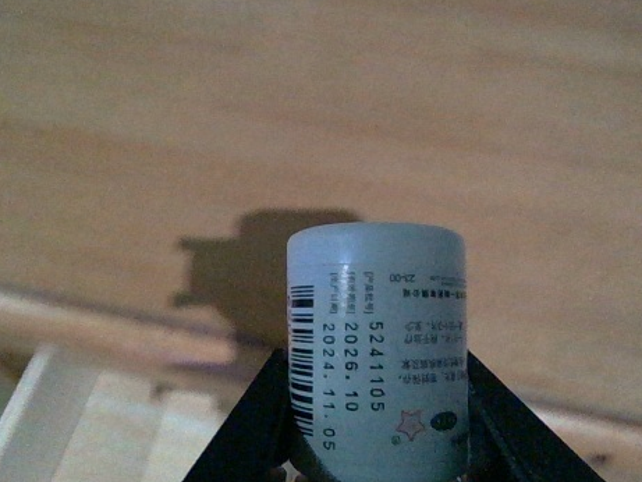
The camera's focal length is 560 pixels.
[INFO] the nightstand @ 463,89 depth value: 24.7 cm.
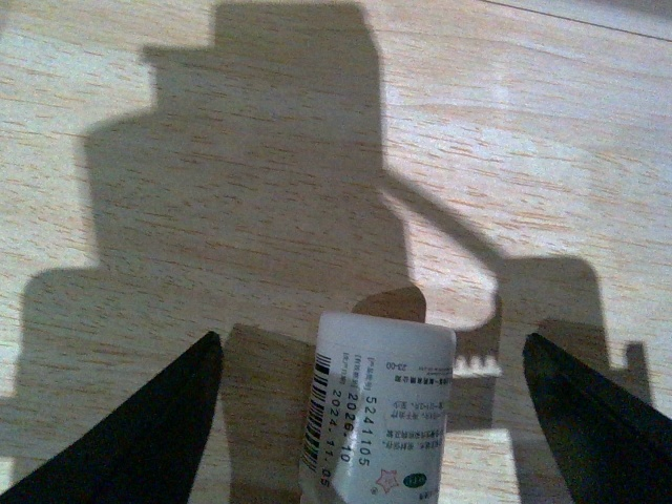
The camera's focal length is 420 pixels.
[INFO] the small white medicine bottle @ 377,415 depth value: 8.0 cm.
